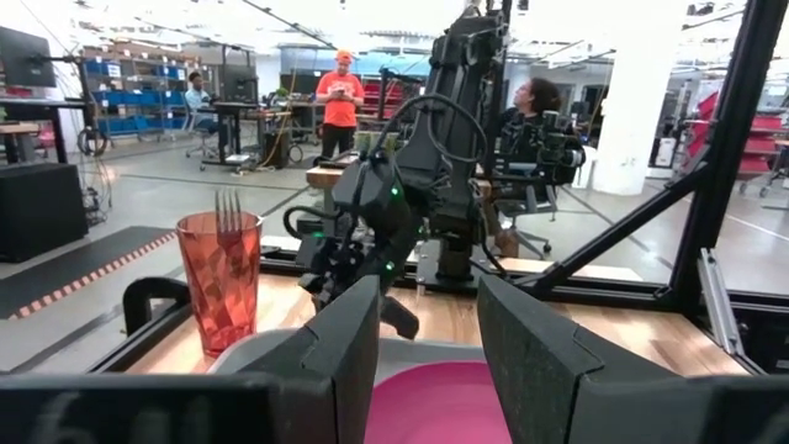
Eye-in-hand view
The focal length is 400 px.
To get my fingers lined up with the cup at 220,257, which way and how far do I move sideways, in inches? Count left as positive. 8.1
If the hand keeps moving straight where it points, how far until the fingertips are level with the cup at 220,257, in inches? 11.8
